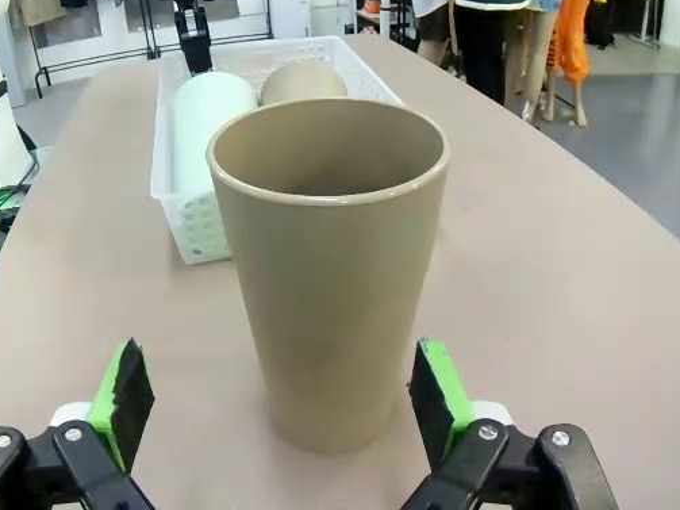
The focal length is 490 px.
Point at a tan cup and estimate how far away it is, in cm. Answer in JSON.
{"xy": [321, 263], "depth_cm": 14.8}
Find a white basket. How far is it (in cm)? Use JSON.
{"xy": [192, 211], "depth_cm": 33.2}
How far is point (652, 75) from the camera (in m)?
3.247
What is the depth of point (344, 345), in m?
0.172
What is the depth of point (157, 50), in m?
3.769
